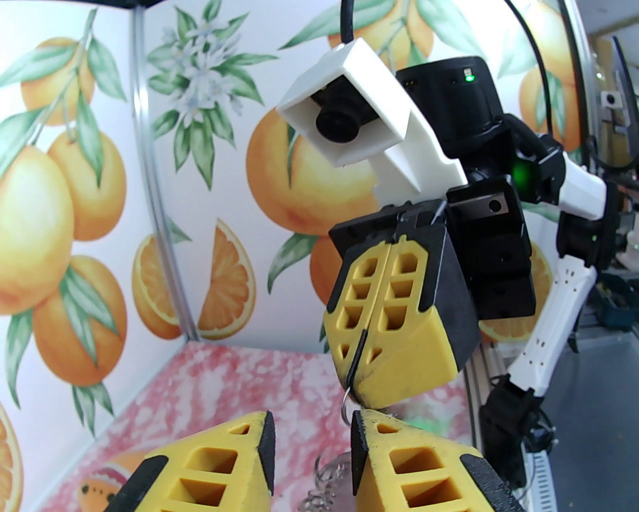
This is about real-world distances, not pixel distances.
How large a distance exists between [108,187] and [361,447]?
29.66 inches

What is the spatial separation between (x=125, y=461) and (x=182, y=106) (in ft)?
2.422

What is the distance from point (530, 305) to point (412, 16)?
618mm

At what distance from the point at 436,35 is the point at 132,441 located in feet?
3.255

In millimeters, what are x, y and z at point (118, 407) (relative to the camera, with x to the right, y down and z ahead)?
(-441, 341, 610)

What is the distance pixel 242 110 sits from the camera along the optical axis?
2.151ft

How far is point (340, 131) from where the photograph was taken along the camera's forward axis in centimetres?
12.6

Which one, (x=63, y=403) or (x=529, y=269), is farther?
(x=63, y=403)

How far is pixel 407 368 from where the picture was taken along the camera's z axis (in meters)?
0.107

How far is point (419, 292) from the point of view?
0.370 ft

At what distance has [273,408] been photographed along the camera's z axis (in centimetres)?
61.0

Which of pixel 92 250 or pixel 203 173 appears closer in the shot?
pixel 92 250

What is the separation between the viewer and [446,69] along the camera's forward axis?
0.169 meters

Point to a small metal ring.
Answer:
(344,401)

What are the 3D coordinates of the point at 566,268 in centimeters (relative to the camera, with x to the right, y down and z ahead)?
(35.0, 1.6, 35.9)

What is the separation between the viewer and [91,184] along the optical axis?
58.0 centimetres

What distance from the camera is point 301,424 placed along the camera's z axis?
1.846ft

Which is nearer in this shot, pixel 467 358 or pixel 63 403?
pixel 467 358
